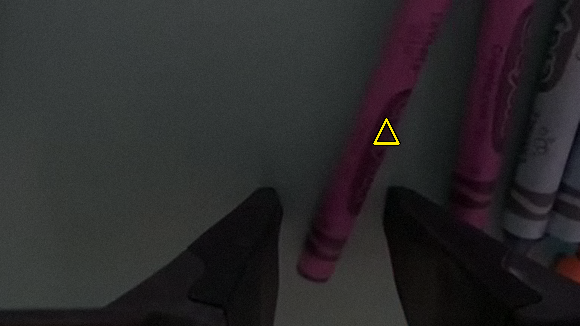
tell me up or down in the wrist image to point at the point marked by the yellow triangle up
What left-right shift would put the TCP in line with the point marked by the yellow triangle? 1 cm to the right
